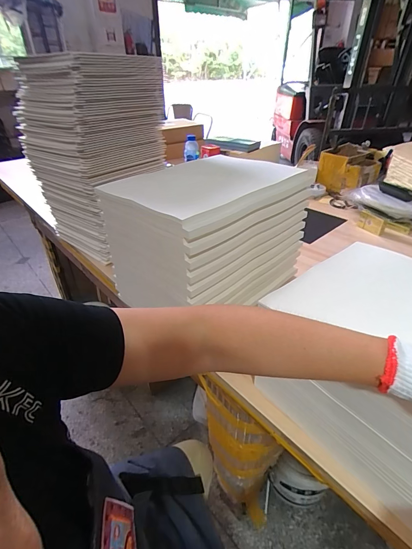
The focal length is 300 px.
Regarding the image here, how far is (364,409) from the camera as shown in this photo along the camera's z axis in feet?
1.140

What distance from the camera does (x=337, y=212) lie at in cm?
116.4

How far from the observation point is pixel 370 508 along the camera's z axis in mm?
387

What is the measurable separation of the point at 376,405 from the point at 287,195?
1.360ft

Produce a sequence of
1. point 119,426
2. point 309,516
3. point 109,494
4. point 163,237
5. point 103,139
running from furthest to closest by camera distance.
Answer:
point 119,426
point 309,516
point 103,139
point 163,237
point 109,494

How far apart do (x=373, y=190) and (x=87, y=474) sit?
1.172m

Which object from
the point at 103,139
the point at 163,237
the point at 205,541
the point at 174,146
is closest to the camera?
the point at 163,237

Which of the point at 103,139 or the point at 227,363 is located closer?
the point at 227,363

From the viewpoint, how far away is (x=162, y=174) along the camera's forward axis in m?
0.653

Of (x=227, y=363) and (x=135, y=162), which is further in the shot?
(x=135, y=162)

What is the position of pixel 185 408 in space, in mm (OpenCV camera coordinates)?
(-90, 600, 1356)

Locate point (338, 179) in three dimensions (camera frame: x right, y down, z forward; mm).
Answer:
(539, -386, 1240)

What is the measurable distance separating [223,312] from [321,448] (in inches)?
10.65

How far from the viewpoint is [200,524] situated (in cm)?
60.5

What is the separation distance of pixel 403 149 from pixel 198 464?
2.500 metres

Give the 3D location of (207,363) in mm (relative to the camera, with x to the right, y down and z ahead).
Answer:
(2, 101, 347)

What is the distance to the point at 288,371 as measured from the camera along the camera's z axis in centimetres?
32.1

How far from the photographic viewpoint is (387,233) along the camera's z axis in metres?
0.986

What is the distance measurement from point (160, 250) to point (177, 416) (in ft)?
3.424

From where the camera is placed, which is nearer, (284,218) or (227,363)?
(227,363)

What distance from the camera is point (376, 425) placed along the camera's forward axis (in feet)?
1.124

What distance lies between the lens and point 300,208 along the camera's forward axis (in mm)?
678

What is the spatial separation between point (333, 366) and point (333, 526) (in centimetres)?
106.3
